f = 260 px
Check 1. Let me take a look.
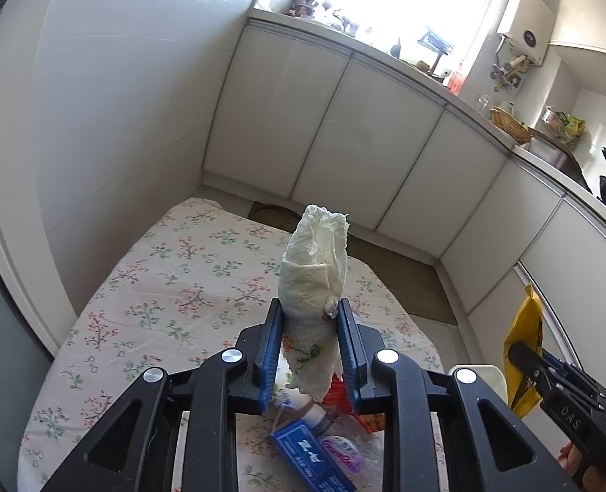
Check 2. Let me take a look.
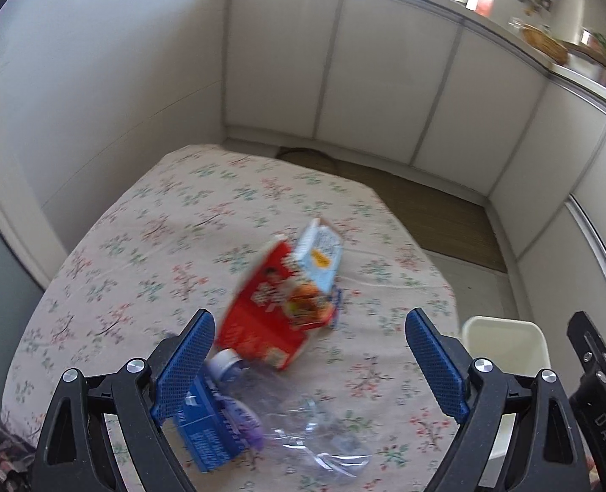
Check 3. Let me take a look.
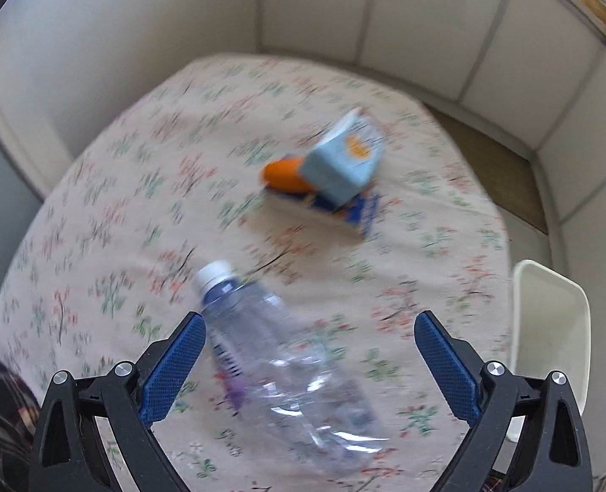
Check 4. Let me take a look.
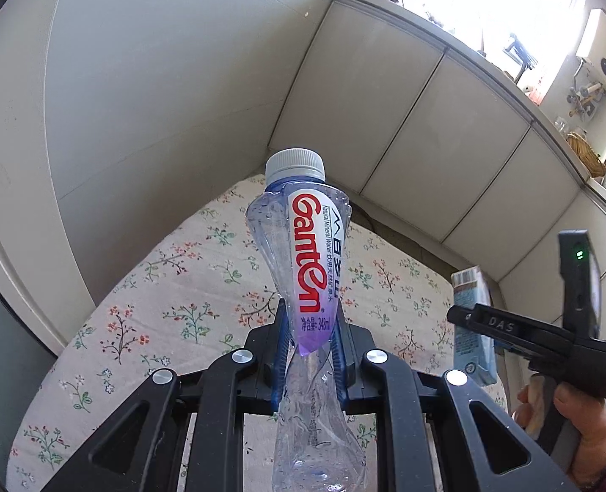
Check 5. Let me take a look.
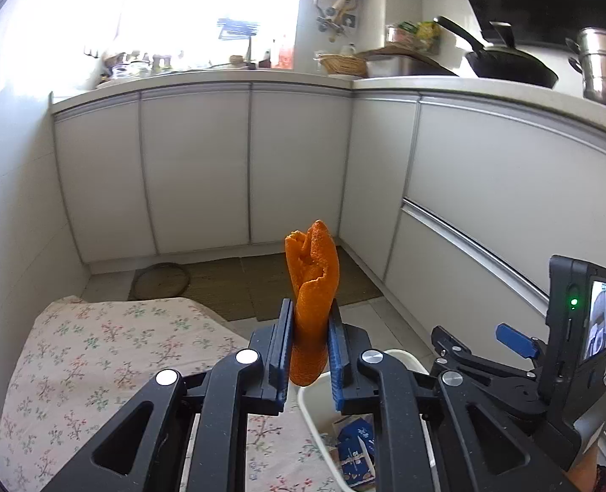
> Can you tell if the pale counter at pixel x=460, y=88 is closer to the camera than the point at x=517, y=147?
no
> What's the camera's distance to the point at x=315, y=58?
47.3 inches
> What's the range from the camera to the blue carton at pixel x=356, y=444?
15.3 inches
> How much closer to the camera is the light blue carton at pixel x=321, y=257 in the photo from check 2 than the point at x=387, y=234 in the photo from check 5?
20.9 inches
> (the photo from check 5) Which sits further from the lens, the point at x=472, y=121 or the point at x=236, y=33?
the point at x=236, y=33
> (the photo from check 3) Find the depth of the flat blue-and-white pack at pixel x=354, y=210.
9.1 inches
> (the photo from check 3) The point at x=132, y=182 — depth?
9.9 inches
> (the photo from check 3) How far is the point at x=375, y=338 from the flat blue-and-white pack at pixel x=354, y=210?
4.5 inches
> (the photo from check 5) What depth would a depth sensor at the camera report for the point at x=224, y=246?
41.4 inches
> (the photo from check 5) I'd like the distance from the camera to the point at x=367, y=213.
36.9 inches
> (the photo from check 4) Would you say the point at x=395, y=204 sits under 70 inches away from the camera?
yes
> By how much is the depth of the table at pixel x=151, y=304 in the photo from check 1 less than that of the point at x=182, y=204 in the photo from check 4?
9.7 inches
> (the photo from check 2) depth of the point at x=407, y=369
10.7 inches
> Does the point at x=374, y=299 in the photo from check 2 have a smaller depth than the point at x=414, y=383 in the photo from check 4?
no
